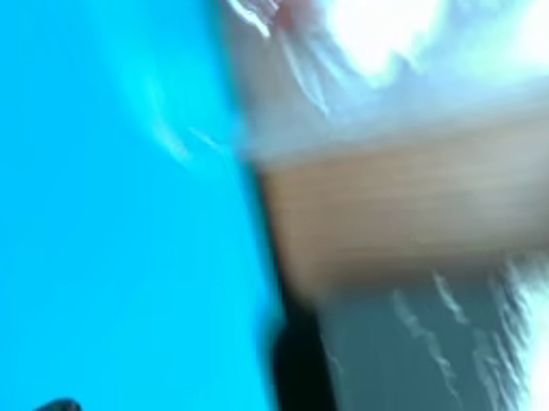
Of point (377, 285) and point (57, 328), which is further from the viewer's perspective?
point (57, 328)

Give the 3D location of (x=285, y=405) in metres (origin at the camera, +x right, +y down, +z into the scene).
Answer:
(0.006, 0.087, 0.314)

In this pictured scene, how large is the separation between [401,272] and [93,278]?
17.6 cm

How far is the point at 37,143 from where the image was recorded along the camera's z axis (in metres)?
0.408

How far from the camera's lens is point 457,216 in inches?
11.78

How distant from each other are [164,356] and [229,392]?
4.1cm

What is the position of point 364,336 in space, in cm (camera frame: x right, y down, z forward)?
(4.3, 6.2, 32.9)

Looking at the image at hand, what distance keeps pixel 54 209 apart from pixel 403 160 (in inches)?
7.93

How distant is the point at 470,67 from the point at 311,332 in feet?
0.467

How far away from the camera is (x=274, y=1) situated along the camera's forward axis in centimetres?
32.1

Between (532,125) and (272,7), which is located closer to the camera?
(532,125)

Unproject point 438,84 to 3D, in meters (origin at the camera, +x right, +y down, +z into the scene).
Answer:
(0.069, -0.051, 0.288)

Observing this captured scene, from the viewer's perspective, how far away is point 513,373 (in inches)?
11.57

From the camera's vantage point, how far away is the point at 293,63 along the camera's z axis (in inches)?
12.69

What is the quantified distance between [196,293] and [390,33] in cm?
16.7

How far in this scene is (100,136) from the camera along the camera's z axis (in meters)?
0.386

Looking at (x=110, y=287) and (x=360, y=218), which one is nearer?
(x=360, y=218)

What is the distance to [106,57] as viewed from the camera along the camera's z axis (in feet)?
1.233

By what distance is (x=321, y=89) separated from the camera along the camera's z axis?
31.7 cm

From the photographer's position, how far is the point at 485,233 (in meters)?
0.294

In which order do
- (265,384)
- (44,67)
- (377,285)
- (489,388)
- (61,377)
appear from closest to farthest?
(489,388), (377,285), (265,384), (44,67), (61,377)

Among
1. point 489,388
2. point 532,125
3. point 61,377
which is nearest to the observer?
point 532,125

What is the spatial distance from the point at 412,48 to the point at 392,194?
66 millimetres
